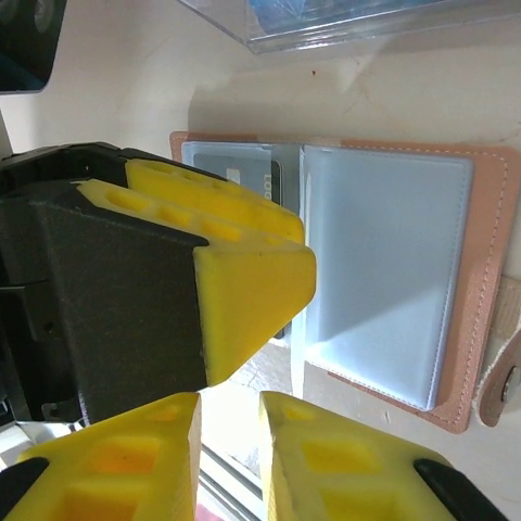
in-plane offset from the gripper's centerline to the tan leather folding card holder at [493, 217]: 3.2 inches to the right / 1.0 inches up
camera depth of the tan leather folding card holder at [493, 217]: 5.1 inches
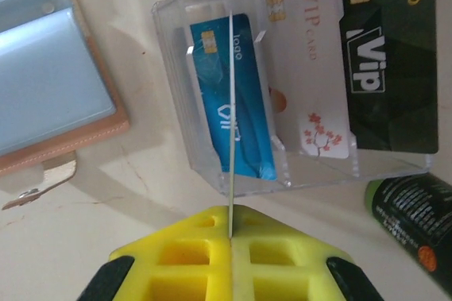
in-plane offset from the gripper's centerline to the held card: 0.4 inches to the right / 0.3 inches up
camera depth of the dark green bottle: 6.3 inches
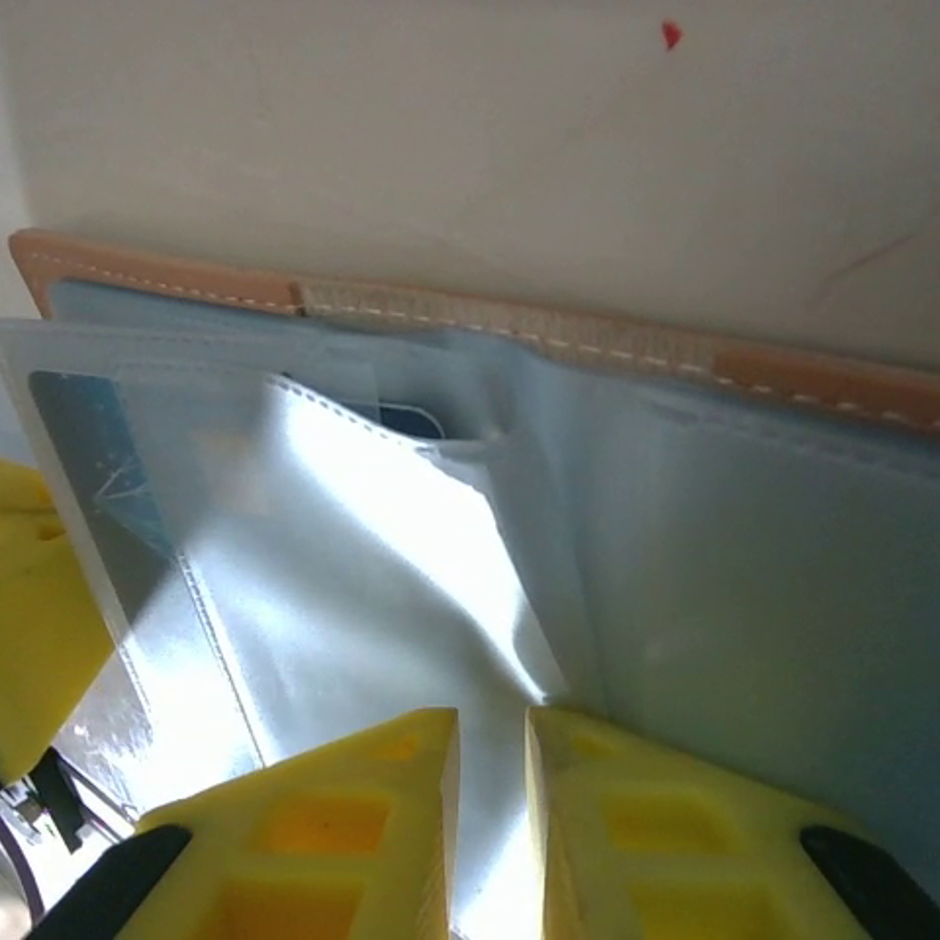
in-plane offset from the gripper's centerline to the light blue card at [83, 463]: 2.1 inches to the left / 1.1 inches up
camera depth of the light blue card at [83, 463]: 4.0 inches
